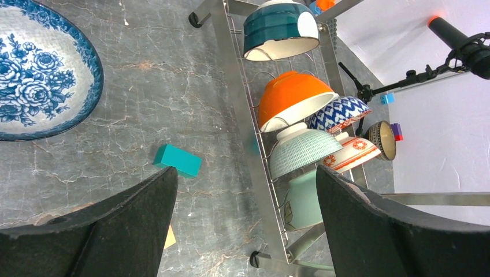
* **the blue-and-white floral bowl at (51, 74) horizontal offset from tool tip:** 18.8cm to the left
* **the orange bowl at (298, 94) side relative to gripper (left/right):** right
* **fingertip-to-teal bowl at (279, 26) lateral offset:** 4.2cm to the right
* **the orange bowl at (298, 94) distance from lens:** 31.6cm
